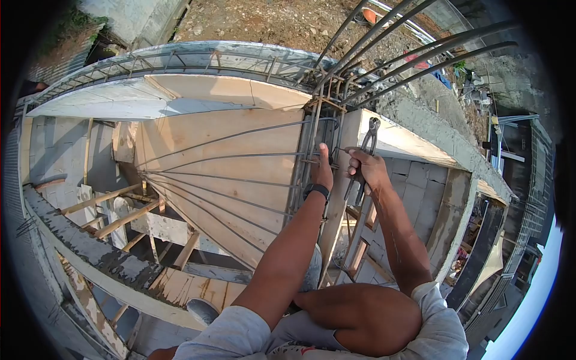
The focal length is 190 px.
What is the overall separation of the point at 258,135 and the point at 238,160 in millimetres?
149

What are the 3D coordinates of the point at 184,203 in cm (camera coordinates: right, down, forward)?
(-69.5, 13.3, 108.7)

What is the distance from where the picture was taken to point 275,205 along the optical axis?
68.3cm

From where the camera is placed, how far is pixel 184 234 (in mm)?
1650

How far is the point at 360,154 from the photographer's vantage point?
394 mm

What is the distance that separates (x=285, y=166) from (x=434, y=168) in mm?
957

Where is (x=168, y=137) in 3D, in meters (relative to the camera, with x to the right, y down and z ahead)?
(-0.953, -0.368, 1.213)

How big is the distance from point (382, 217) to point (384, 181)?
0.079m

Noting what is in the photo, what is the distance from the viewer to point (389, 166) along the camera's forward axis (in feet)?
4.515

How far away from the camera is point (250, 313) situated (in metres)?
0.216

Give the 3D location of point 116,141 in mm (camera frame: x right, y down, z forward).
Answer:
(-2878, -705, 1997)

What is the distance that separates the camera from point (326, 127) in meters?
0.608

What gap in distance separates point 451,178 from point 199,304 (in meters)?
1.342

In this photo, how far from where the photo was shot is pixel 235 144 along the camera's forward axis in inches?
31.41

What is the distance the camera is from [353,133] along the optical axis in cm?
49.1

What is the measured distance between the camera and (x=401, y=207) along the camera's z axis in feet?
1.117
